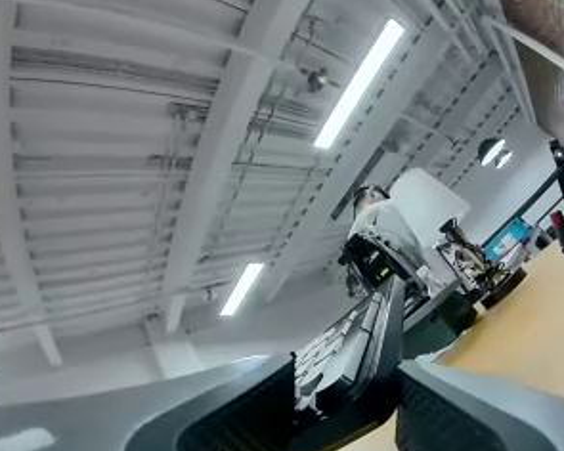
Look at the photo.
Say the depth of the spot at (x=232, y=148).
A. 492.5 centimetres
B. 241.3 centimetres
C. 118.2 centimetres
B. 241.3 centimetres
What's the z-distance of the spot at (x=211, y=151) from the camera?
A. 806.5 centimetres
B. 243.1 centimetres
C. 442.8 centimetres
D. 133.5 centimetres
B. 243.1 centimetres
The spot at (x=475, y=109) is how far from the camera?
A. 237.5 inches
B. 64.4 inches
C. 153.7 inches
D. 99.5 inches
C. 153.7 inches
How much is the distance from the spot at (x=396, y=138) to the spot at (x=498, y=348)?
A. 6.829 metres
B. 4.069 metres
B. 4.069 metres
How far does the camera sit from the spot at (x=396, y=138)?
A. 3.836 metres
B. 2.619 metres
A. 3.836 metres
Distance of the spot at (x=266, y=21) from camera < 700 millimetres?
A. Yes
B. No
B. No
